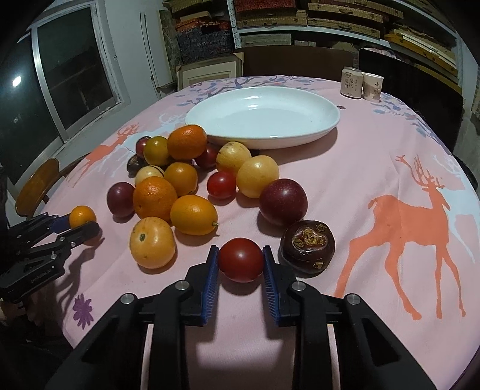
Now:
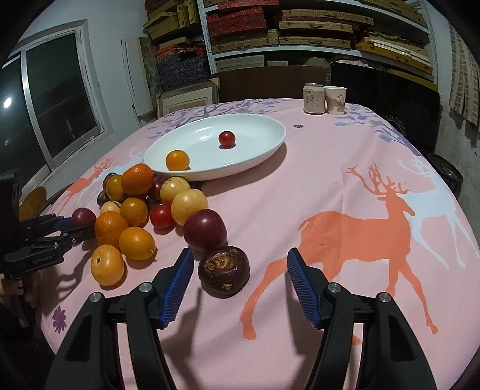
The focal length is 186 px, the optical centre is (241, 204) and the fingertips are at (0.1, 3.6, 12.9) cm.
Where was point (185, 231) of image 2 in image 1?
[263, 202]
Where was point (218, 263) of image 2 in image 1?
[308, 239]
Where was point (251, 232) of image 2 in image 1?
[324, 208]
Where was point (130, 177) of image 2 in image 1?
[180, 138]
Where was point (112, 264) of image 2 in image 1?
[163, 242]
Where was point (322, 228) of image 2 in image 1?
[387, 210]
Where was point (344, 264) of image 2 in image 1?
[405, 245]
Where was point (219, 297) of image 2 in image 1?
[304, 276]
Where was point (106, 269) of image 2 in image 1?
[155, 248]
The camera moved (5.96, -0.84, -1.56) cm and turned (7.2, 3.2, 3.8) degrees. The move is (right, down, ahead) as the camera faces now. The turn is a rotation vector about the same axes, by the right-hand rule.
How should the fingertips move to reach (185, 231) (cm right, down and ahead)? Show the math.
In image 1: (263, 202)
Lens distortion: small
Without the rotation = (263, 202) rotated by (-7.2, -3.2, -3.8) degrees = (253, 224)
Shift in x = 253 - 185 = 68 px
Pixels from centre = 253 - 241 = 12 px
Depth = (focal length * move right - pixels from centre * move ahead) / shift = (186 * 5.96 - 12 * (-1.56)) / 68 = (1108.56 - (-18.72)) / 68 = 1127.28 / 68 = 16.6 cm
Right of the camera ≈ -5.2 cm
Down from the camera ≈ 2.5 cm
Offset = (right, down, depth) - fingertips = (-5.2, 2.5, 16.6) - (0.1, 3.6, 12.9) = (-5.3, -1.1, 3.7) cm
Between the fingers? no
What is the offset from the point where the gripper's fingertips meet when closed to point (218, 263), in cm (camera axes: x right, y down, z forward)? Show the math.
In image 1: (308, 239)
Lens distortion: small
Without the rotation = (308, 239) rotated by (-7.2, -3.2, -3.8) degrees = (301, 259)
Shift in x = 301 - 218 = 83 px
Pixels from centre = 301 - 241 = 60 px
Depth = (focal length * move right - pixels from centre * move ahead) / shift = (186 * 5.96 - 60 * (-1.56)) / 83 = (1108.56 - (-93.6)) / 83 = 1202.16 / 83 = 14.5 cm
Right of the camera ≈ -1.9 cm
Down from the camera ≈ 4.8 cm
Offset = (right, down, depth) - fingertips = (-1.9, 4.8, 14.5) - (0.1, 3.6, 12.9) = (-2.0, 1.2, 1.6) cm
Between the fingers? maybe
